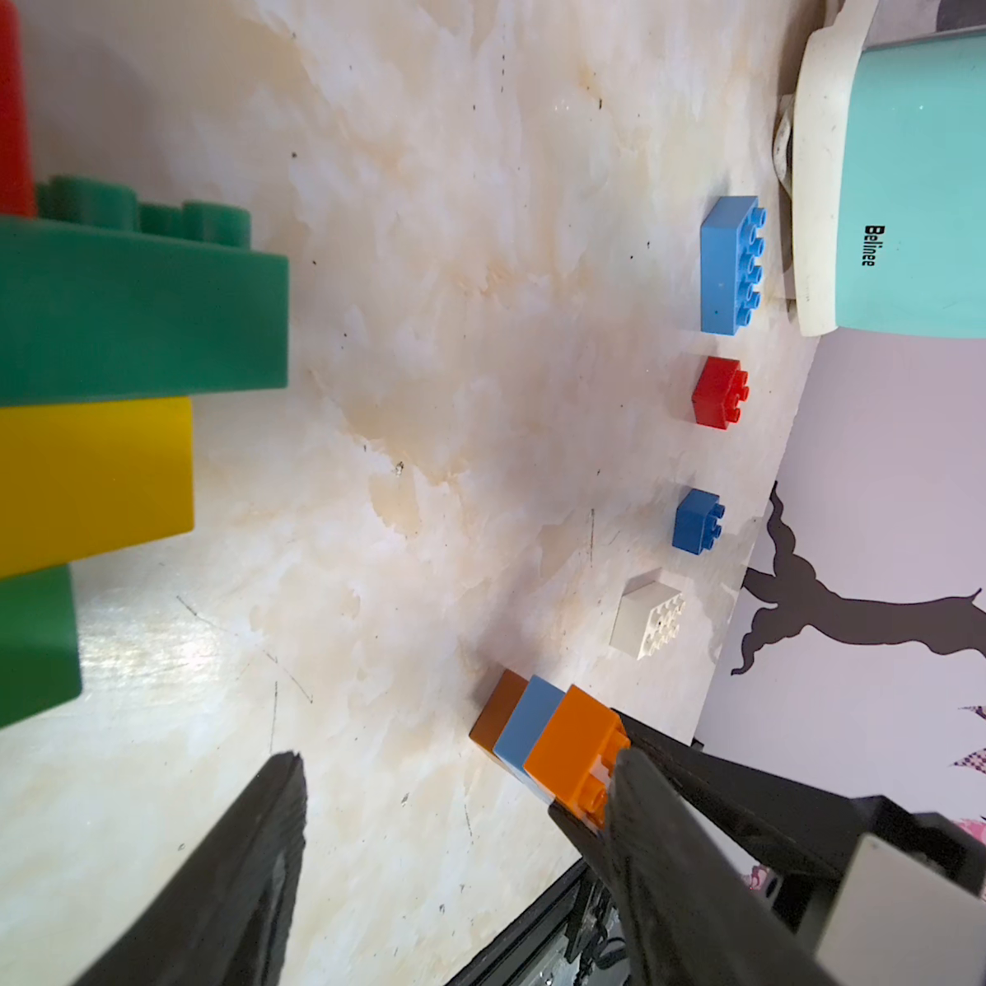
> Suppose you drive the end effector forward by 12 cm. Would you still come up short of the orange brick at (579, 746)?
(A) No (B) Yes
(A) No
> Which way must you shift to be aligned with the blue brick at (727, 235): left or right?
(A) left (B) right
(B) right
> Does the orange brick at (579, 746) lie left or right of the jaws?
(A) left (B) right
(B) right
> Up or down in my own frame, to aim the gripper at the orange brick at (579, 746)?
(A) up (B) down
(B) down
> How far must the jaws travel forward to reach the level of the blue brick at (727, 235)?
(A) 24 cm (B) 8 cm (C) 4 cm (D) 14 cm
(A) 24 cm
